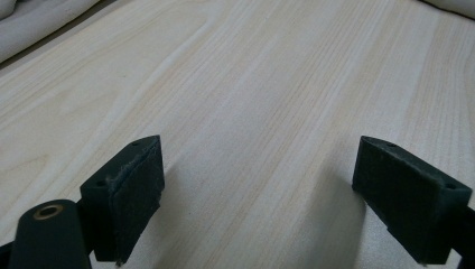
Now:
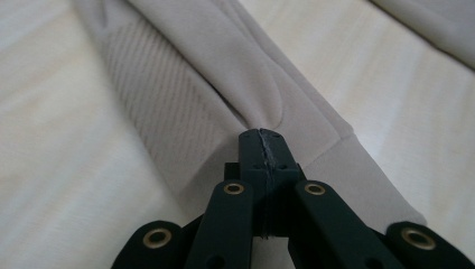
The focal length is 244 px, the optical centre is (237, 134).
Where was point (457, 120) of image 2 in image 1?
out of view
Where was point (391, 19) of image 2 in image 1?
out of view
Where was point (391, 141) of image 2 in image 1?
[416, 102]
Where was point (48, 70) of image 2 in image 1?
[76, 68]
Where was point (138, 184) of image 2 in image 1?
hidden
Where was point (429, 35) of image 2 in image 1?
[444, 0]
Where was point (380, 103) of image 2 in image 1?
[398, 67]
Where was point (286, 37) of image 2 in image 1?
[291, 20]
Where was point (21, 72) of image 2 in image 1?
[55, 72]
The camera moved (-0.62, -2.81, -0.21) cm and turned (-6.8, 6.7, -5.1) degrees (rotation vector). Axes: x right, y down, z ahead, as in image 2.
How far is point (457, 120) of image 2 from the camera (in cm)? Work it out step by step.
Match in image 1: out of view, so can't triangulate
Depth by eye ≈ 14.6 cm
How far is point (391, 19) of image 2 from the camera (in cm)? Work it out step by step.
Match in image 1: out of view, so can't triangulate
Depth by eye ≈ 17.1 cm
